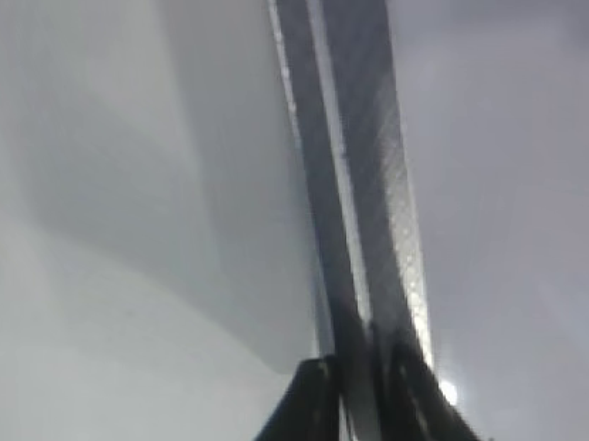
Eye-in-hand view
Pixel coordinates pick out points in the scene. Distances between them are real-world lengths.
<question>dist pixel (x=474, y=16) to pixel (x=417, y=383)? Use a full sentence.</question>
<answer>A straight line from pixel (x=474, y=16) to pixel (x=417, y=383) would be 7.6 cm long.</answer>
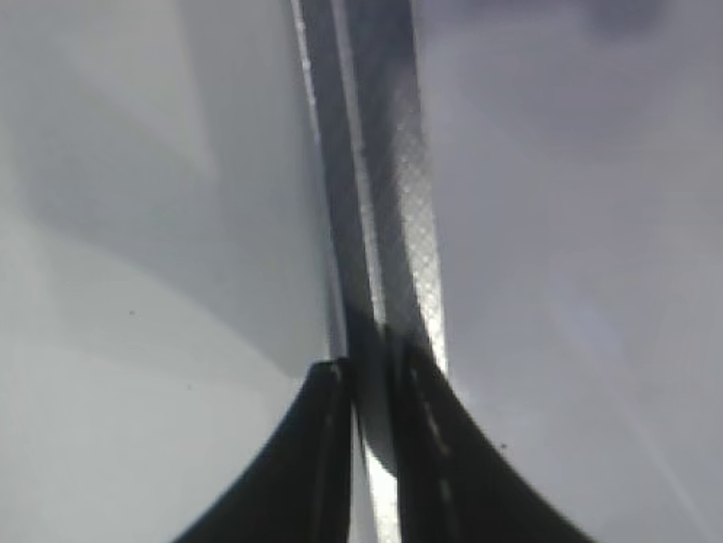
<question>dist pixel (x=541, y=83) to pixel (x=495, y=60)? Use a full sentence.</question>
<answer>A straight line from pixel (x=541, y=83) to pixel (x=495, y=60) would be 1.2 cm long.</answer>
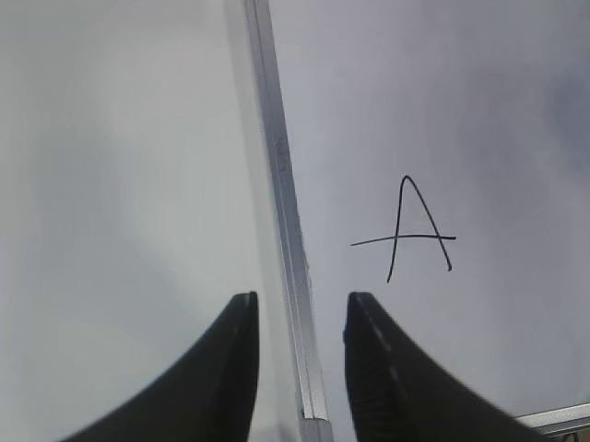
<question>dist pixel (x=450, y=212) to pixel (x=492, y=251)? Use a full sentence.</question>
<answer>A straight line from pixel (x=450, y=212) to pixel (x=492, y=251) would be 5.0 cm long.</answer>
